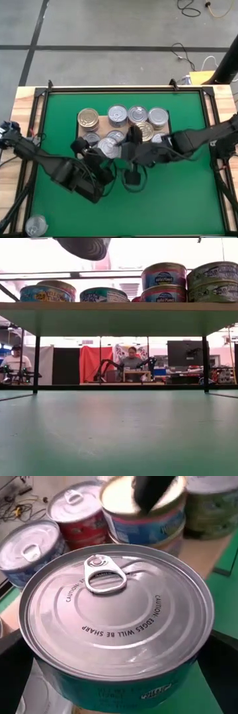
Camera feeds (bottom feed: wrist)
Along its own axes, the gripper should go toward the silver-lidded tin at 114,608 by 0.00 m to the left and 0.02 m up.
